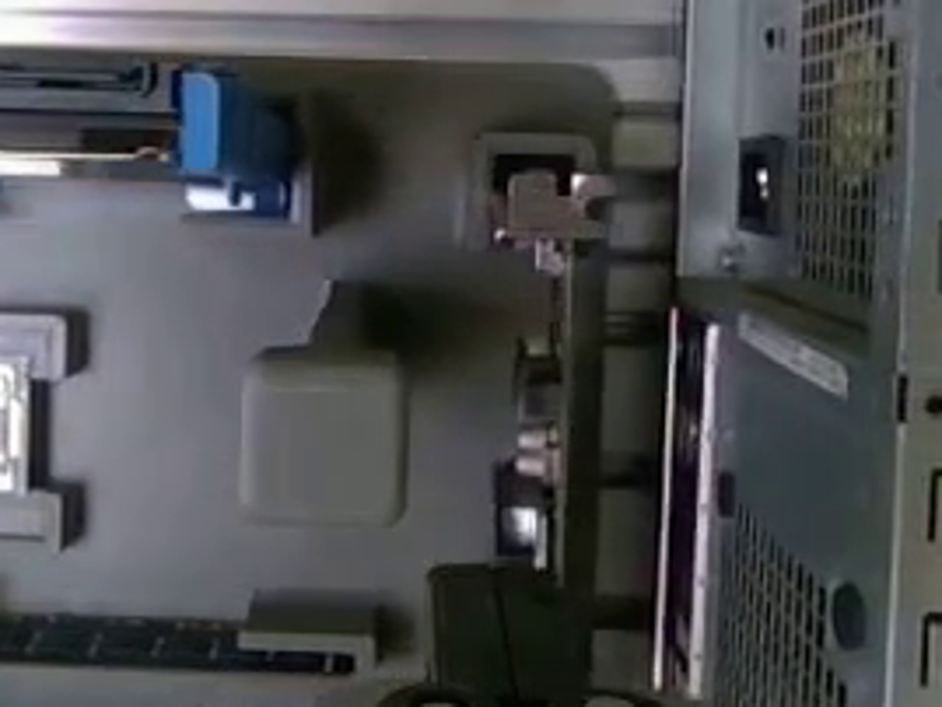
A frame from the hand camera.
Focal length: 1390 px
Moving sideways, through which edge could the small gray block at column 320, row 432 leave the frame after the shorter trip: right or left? left
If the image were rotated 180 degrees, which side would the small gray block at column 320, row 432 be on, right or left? right
